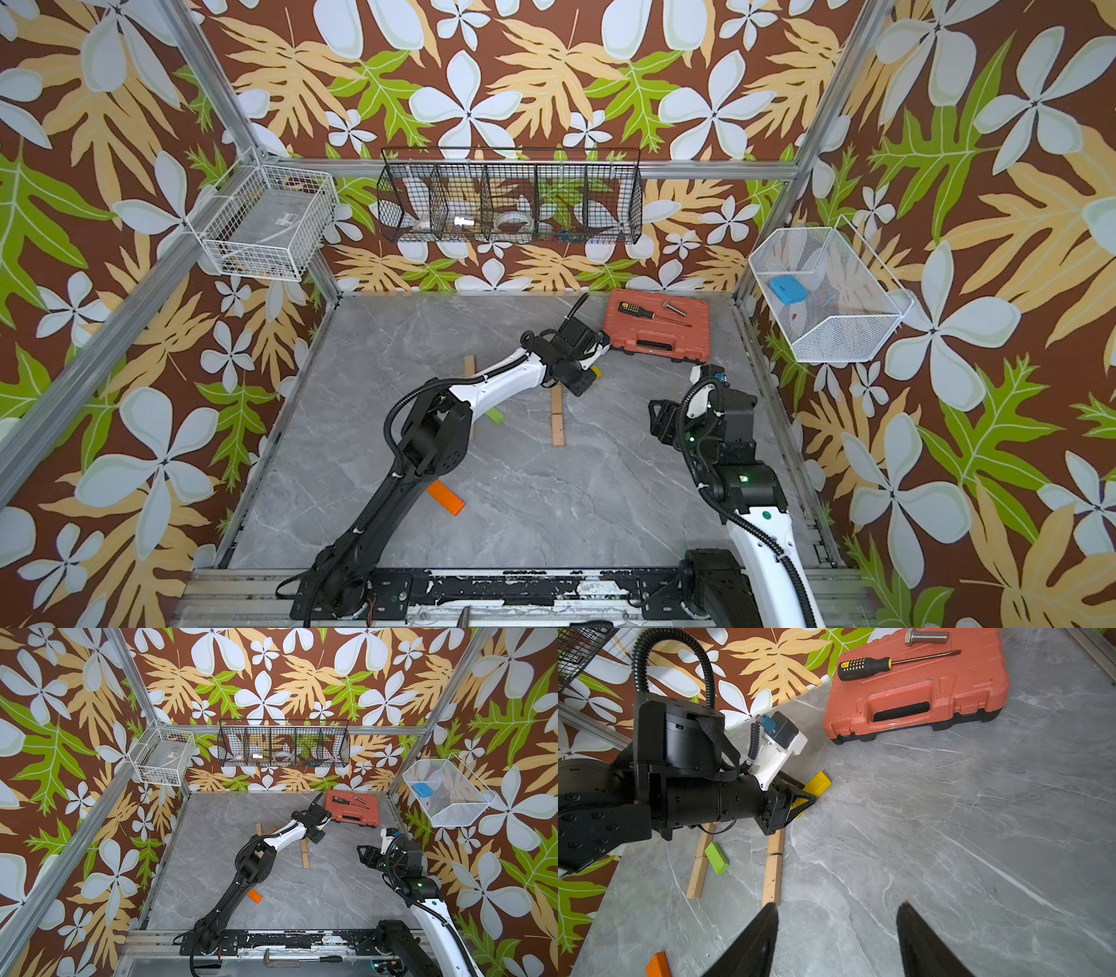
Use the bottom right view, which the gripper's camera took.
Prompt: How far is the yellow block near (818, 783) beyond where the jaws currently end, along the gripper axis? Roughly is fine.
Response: 27 centimetres

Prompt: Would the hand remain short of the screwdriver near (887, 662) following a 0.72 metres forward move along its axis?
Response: no

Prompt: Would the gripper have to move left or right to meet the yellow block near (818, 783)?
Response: left

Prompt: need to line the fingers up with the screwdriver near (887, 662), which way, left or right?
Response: right

